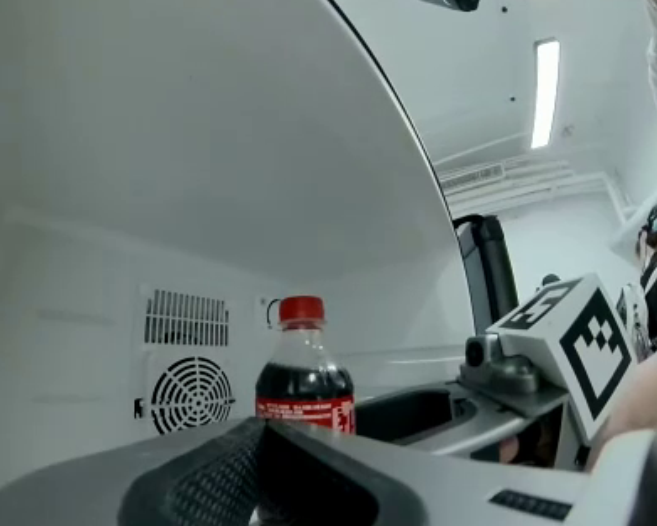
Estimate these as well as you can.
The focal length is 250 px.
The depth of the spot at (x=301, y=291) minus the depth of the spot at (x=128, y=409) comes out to 20.4 cm.
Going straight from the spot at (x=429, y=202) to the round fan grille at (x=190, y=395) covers 24.7 cm.
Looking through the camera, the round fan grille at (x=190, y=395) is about 17.5 cm away.
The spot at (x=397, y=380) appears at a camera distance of 26.4 cm.
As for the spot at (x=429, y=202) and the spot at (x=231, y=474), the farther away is the spot at (x=429, y=202).
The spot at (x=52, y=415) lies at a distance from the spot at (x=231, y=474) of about 14.5 cm.
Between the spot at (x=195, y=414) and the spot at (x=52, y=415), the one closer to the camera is the spot at (x=52, y=415).
